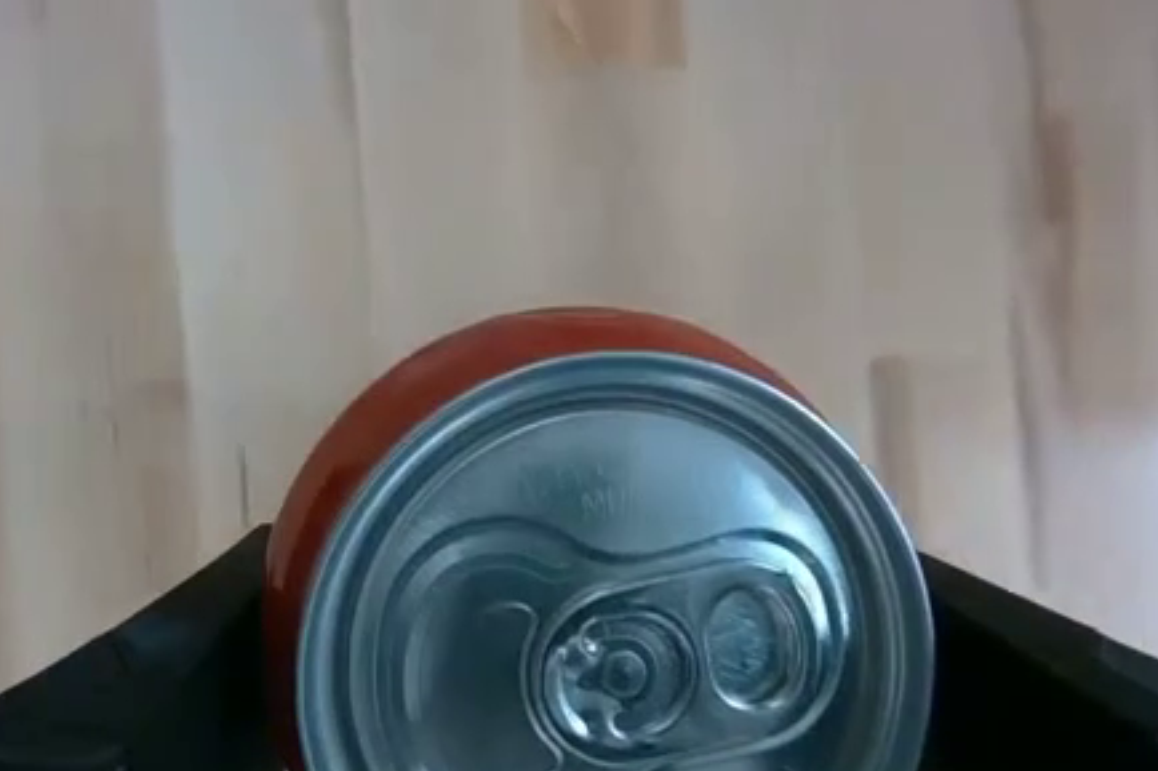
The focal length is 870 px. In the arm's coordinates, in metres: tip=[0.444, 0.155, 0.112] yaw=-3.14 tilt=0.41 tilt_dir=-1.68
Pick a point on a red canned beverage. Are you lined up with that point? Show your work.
Red canned beverage: pixel (599, 633)
Going straight down, the gripper lands at: (597, 568)
Error right in the image ≈ -0.005 m
Error up in the image ≈ -0.002 m
Image right, in the arm's axes = (cos(yaw), sin(yaw)) = (cos(-3.14), sin(-3.14)) = (-1.000, -0.002)
Image up, in the arm's axes = (-sin(yaw), cos(yaw)) = (0.002, -1.000)
Move = error right × image right + error up × image up = -0.005 × (-1.000, -0.002) + (-0.002) × (0.002, -1.000) = (0.005, 0.002) m
New position = tip + move = (0.444, 0.155) + (0.005, 0.002) = (0.449, 0.157) m
Length of the move = √(0.005² + 0.002²) = 0.005 m
Lined up (within 0.02 m)? 0.005 < 0.02, so yes
